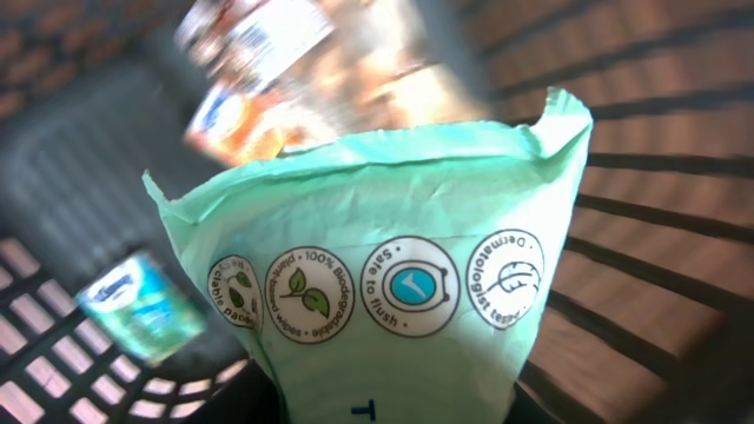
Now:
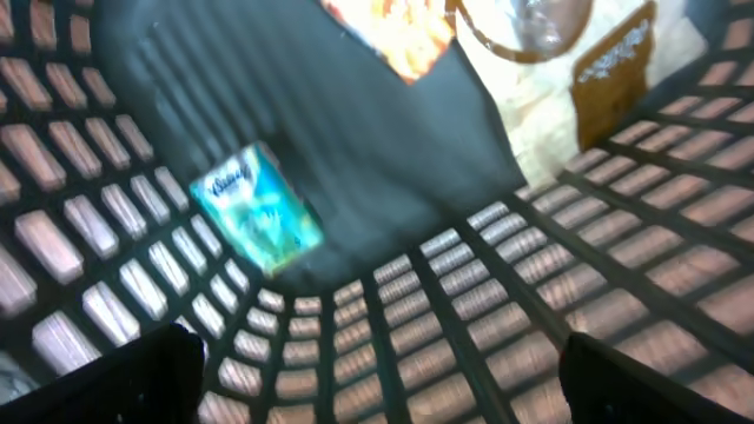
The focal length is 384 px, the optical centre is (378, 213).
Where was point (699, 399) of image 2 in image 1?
on the gripper
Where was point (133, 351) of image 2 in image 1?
on the gripper
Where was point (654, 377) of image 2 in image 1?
on the gripper
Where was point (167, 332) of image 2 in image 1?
on the gripper
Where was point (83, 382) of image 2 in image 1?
on the gripper
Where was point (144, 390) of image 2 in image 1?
on the gripper
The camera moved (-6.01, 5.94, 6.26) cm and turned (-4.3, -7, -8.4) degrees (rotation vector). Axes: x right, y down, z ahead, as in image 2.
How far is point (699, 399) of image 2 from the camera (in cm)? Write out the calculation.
Same point in image 1: it moves with the camera, so can't triangulate
Depth by eye ≈ 6.2 cm
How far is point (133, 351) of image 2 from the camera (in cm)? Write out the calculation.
Same point in image 1: it moves with the camera, so can't triangulate
Depth by eye ≈ 7.6 cm
